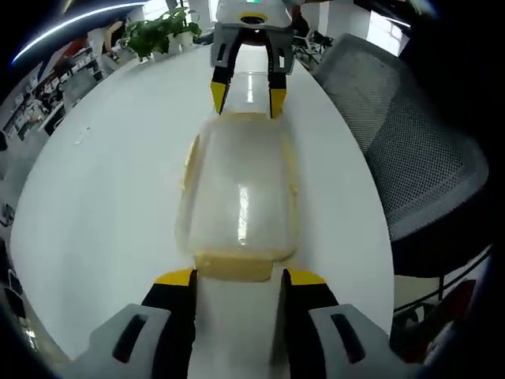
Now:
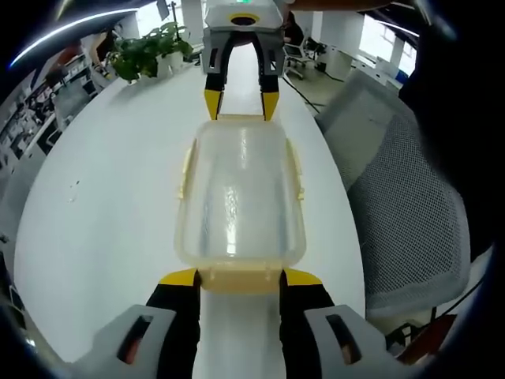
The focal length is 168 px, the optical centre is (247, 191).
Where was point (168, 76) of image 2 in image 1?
[178, 53]
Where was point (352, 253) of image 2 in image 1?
[356, 159]
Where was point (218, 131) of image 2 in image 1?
moved
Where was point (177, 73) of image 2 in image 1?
[187, 51]
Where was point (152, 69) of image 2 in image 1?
[164, 45]
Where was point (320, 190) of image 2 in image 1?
[316, 111]
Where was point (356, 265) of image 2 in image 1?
[363, 171]
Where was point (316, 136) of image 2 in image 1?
[313, 83]
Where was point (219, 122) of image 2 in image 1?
moved
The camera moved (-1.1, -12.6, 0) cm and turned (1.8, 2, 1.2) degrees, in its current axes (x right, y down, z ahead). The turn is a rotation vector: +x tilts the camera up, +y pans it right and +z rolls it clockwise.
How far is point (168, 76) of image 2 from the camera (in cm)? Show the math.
Match in image 1: (178, 53)
Lens distortion: too large to triangulate
Estimated depth ~ 56.2 cm
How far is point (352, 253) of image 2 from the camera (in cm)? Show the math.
Match in image 1: (356, 159)
Lens distortion: too large to triangulate
Estimated depth ~ 19.1 cm
